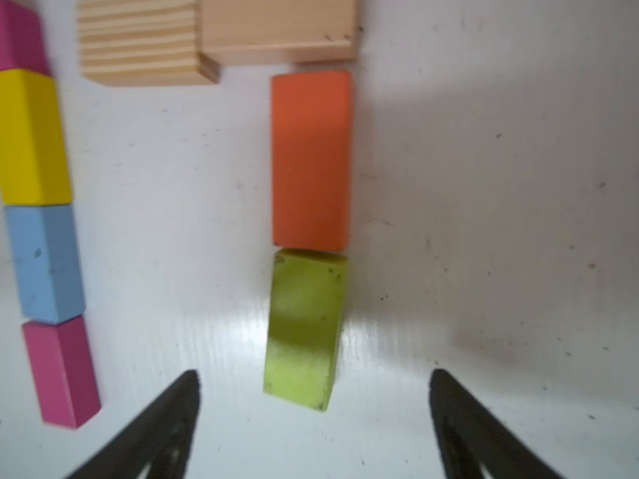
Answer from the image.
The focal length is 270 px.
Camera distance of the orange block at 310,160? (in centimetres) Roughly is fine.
About 10 centimetres
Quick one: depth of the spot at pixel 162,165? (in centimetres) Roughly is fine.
About 13 centimetres
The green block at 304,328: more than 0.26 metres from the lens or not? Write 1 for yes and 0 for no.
0
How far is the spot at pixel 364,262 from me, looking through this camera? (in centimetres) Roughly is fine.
About 12 centimetres
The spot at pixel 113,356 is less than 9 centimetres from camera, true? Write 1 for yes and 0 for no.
0
